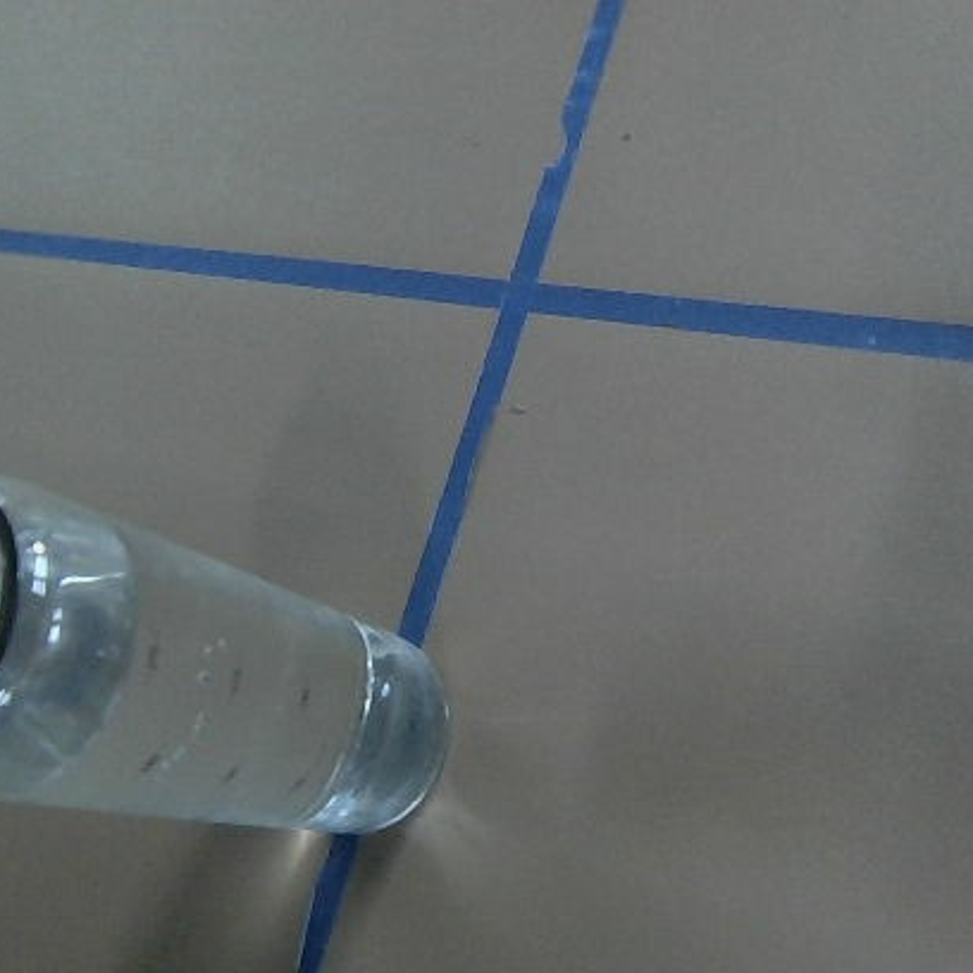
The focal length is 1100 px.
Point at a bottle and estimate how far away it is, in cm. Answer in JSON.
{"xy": [36, 649], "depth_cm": 19.5}
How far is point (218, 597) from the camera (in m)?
0.238
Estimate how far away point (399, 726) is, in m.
0.298
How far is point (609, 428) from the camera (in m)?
0.328
